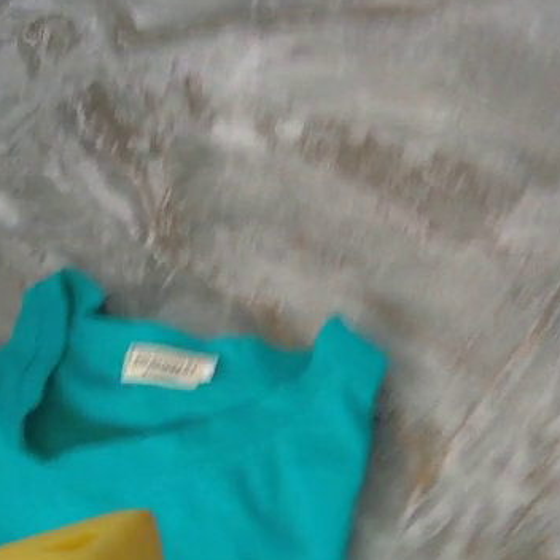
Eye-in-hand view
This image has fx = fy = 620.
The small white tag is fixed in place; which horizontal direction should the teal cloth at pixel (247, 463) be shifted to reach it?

left

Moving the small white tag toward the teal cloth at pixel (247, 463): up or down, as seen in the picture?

down

